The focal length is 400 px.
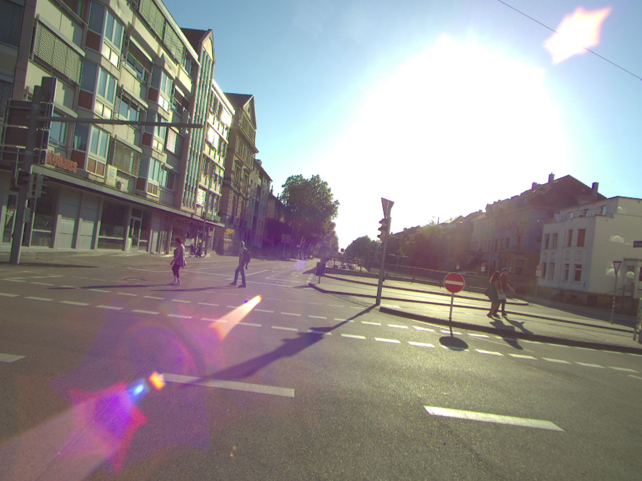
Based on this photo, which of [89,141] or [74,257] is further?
[89,141]

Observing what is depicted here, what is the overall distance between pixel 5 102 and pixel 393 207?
626 inches

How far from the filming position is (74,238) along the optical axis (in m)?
21.1

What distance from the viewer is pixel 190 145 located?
33.9 meters

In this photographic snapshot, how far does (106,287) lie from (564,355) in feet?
36.9

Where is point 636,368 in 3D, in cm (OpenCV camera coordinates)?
(670, 262, 850)

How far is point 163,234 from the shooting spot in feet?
104

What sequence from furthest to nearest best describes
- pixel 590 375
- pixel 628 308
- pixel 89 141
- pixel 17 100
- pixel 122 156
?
pixel 628 308
pixel 122 156
pixel 89 141
pixel 17 100
pixel 590 375

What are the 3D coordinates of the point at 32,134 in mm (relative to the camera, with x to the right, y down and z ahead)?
(-10286, -3630, 13976)

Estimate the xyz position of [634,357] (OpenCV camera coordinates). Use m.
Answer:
(7.73, 2.79, 9.87)

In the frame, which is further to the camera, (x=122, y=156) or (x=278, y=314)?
(x=122, y=156)

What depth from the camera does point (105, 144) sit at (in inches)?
912

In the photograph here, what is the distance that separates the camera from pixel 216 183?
4330cm

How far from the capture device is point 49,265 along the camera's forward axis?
47.5 feet

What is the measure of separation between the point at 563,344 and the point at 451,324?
279 centimetres

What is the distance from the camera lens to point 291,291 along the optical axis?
1643 cm

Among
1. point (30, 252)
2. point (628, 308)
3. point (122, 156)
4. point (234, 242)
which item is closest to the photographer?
point (30, 252)

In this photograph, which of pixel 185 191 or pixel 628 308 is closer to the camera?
pixel 185 191

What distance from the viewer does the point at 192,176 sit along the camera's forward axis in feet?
115

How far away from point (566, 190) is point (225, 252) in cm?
5229

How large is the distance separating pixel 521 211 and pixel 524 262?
8611 millimetres

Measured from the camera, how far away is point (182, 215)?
108 ft

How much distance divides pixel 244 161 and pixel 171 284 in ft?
146
